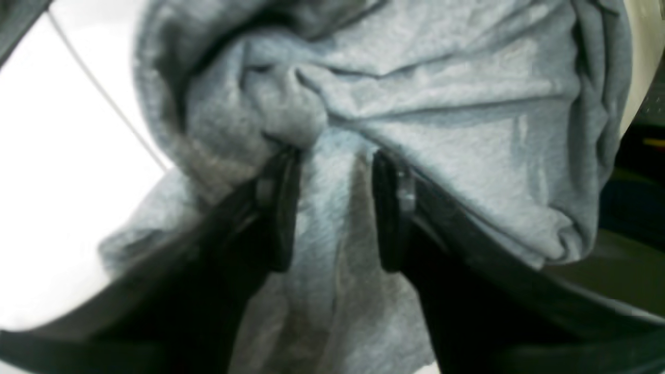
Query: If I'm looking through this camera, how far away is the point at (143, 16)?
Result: 3.4 in or so.
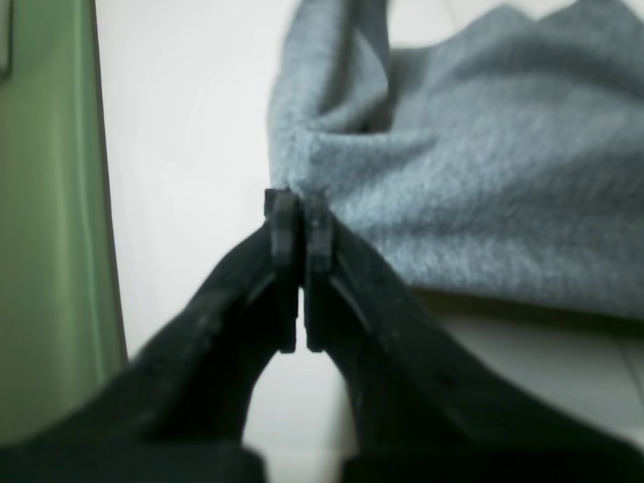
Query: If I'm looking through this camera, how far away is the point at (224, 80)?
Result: 12.0 in or so.
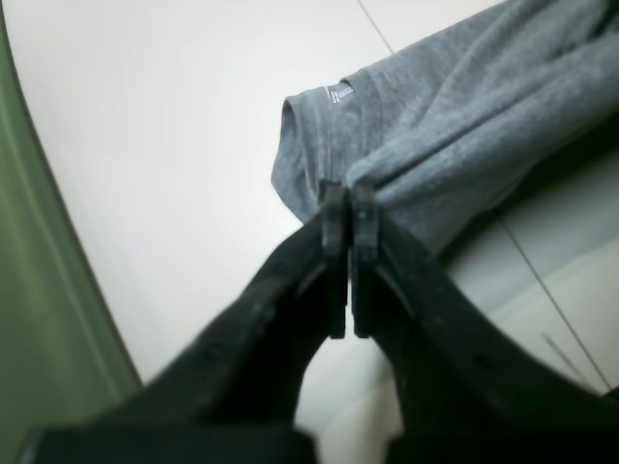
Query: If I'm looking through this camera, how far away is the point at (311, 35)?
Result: 11.8 in or so.
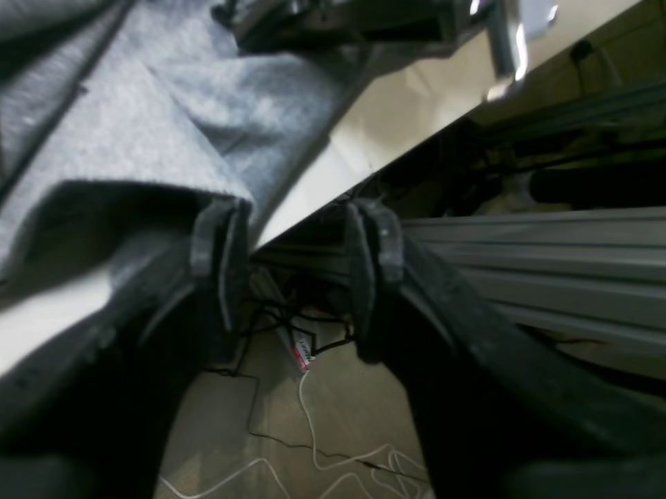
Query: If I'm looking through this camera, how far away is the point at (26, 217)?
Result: 5.6 in or so.
